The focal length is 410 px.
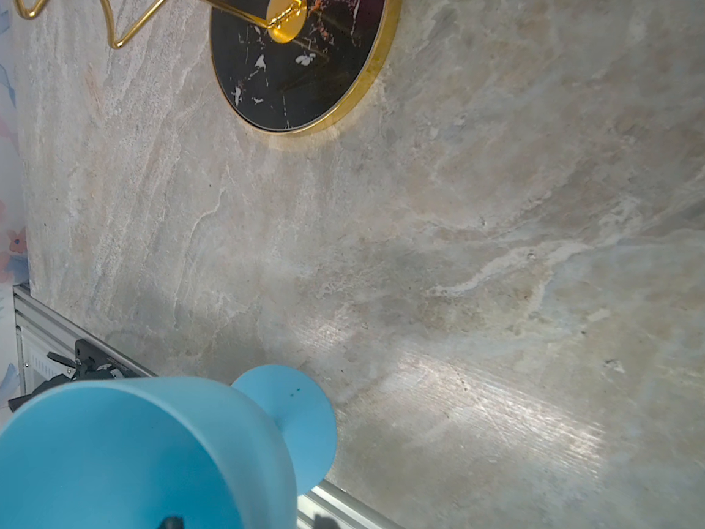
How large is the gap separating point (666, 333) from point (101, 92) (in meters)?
0.536

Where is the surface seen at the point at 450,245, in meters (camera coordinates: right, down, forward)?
(0.063, -0.010, 0.314)

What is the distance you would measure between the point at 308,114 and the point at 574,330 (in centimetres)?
22.2

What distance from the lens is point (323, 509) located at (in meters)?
0.388

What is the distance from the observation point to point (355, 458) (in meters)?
0.366

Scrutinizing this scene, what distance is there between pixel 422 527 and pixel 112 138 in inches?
19.33

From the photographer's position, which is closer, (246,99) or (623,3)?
(623,3)

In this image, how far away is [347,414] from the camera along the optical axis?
0.364 metres

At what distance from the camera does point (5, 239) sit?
1.902 feet

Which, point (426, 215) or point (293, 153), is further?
point (293, 153)

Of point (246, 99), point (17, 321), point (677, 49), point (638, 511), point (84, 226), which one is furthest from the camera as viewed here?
point (17, 321)

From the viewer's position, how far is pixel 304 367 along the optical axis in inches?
14.82

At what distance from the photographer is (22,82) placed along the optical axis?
1.661 feet

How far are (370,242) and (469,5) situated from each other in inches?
5.86

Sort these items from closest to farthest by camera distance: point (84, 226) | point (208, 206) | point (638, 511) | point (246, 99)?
point (638, 511) < point (246, 99) < point (208, 206) < point (84, 226)

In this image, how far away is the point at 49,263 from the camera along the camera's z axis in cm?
54.3

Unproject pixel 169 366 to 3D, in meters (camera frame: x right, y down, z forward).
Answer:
(-0.221, 0.115, 0.455)

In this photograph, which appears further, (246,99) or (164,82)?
(164,82)

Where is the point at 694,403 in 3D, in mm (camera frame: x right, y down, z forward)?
(180, 74, 276)

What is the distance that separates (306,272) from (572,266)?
184 millimetres

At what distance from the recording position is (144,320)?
465 mm

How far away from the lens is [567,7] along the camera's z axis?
0.275 metres

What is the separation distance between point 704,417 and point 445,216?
170 millimetres
